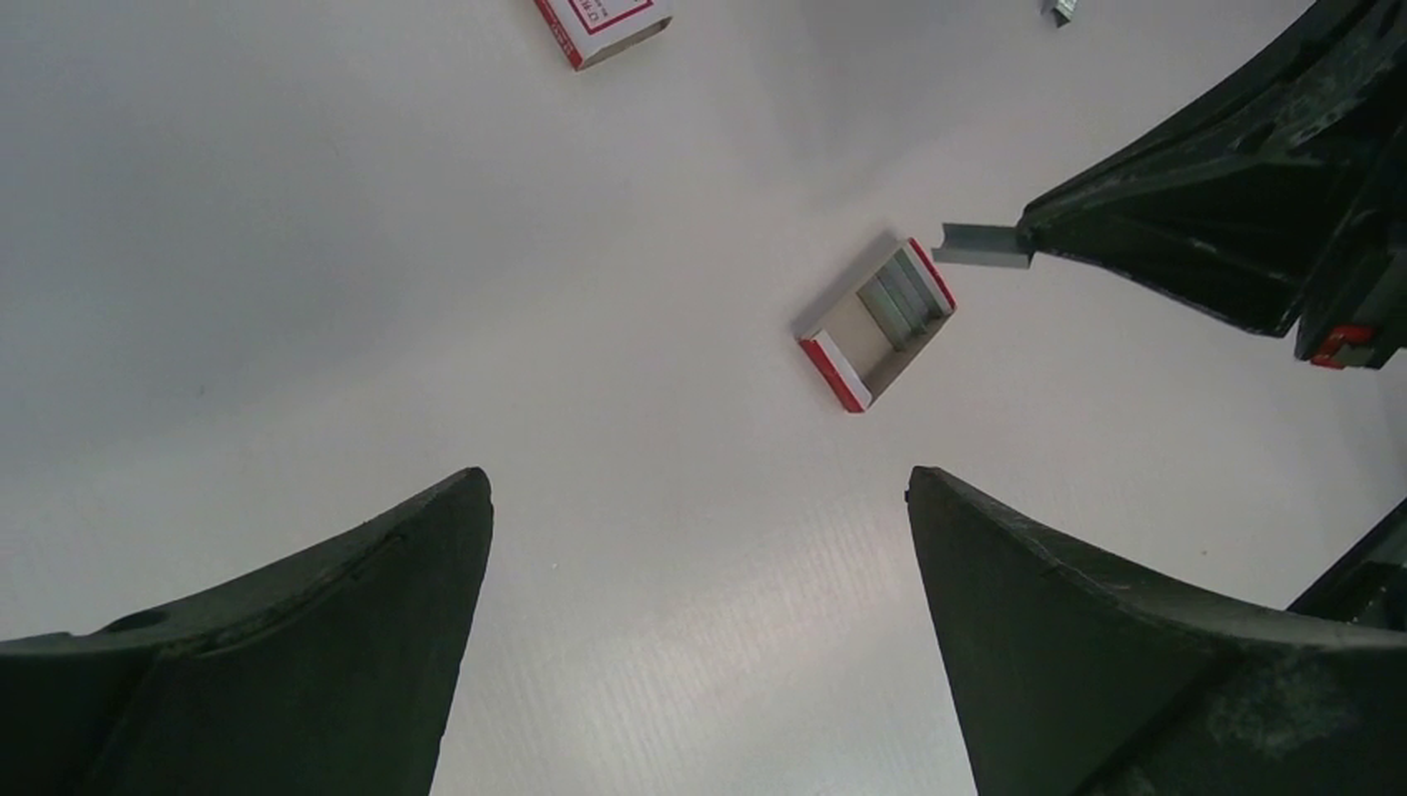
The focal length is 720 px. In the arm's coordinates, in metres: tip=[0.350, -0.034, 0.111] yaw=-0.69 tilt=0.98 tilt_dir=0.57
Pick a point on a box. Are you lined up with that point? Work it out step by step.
Box: at (891, 310)
Where the gripper would land if lowered straight down: (578, 464)
Gap right in the picture ≈ 0.131 m
Gap up in the picture ≈ 0.059 m
Picture right, in the arm's axes = (cos(yaw), sin(yaw)) = (cos(-0.69), sin(-0.69)) = (0.771, -0.637)
Picture up, in the arm's axes = (-sin(yaw), cos(yaw)) = (0.637, 0.771)
Move = gap right × picture right + gap up × picture up = 0.131 × (0.771, -0.637) + 0.059 × (0.637, 0.771) = (0.139, -0.038) m
New position = tip + move = (0.350, -0.034) + (0.139, -0.038) = (0.489, -0.072) m
Length of the move = √(0.139² + (-0.038)²) = 0.144 m
Lined up (within 0.02 m)? 0.144 ≥ 0.02, so no
